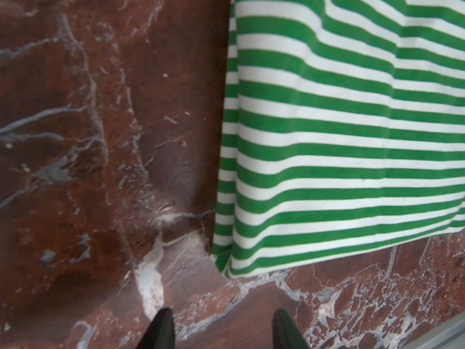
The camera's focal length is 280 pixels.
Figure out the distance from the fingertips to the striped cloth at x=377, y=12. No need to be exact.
around 0.14 m
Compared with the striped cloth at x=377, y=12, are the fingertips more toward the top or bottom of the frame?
bottom
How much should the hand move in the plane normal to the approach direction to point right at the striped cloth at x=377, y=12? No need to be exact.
0.07 m right / 0.09 m up
